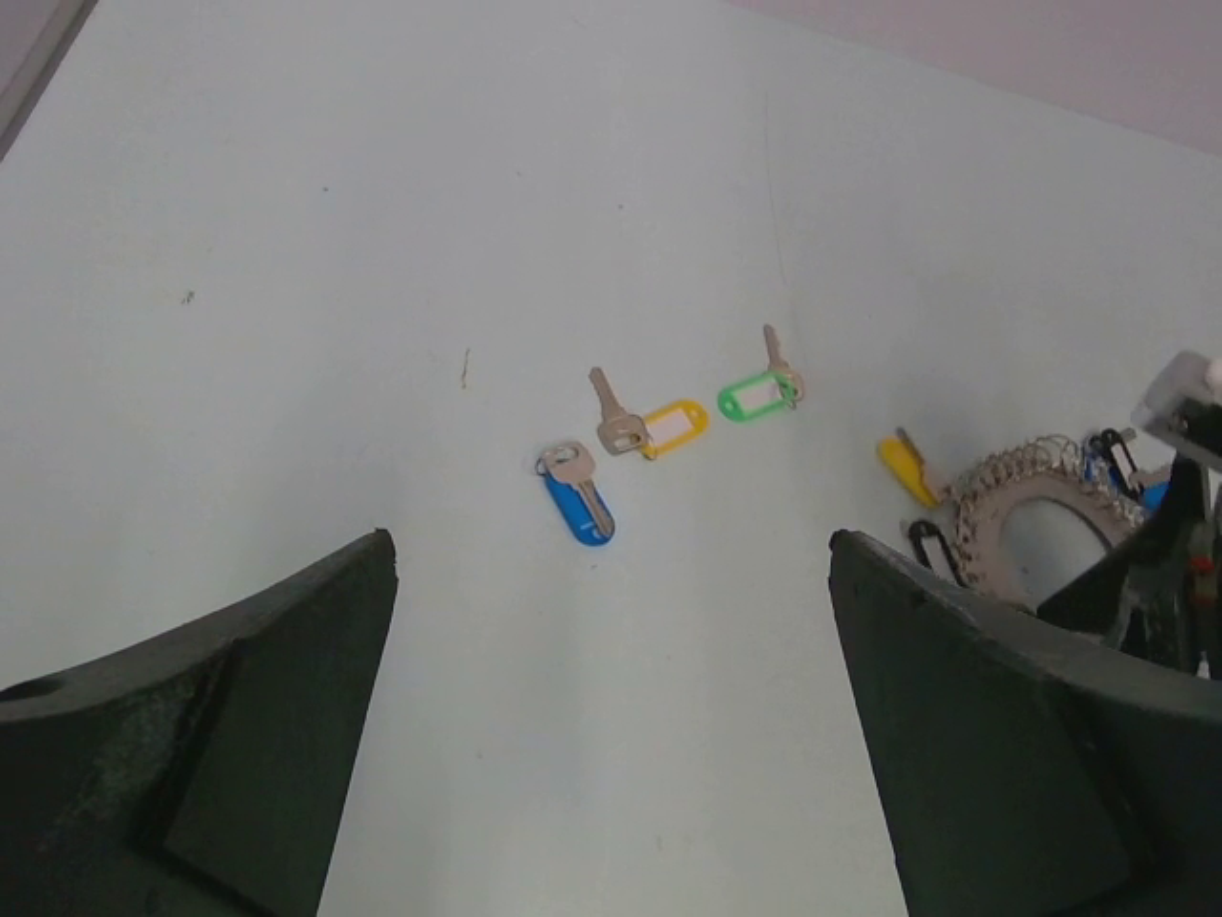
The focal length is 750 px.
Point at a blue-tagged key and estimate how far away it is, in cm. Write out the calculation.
Position in the image: (566, 467)
Edges: (557, 445), (600, 543)
Size in pixels = √((600 − 557)² + (543 − 445)²) = 107 px
True size ≈ 5.5 cm
Depth = focal length × true size ÷ size in pixels = 750 × 5.5 ÷ 107 = 38.6 cm
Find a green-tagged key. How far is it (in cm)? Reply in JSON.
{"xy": [766, 392], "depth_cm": 43.2}
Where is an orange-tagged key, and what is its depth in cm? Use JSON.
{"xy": [680, 421], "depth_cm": 40.9}
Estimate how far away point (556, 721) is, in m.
0.328
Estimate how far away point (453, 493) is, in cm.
35.9
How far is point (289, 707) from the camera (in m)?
0.102
